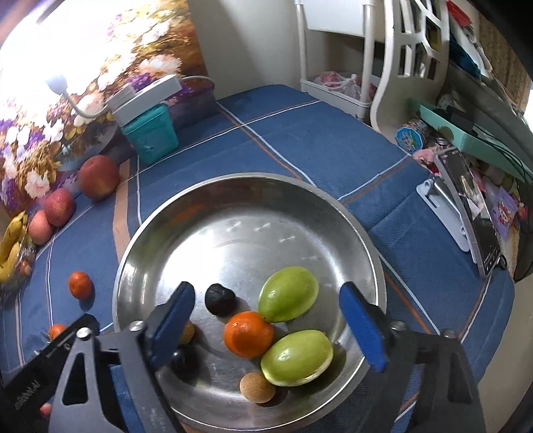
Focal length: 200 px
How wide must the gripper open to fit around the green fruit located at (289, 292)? ~4.7 centimetres
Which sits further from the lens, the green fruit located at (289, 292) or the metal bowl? the metal bowl
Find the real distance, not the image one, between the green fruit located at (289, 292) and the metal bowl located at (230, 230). ~10.0 centimetres
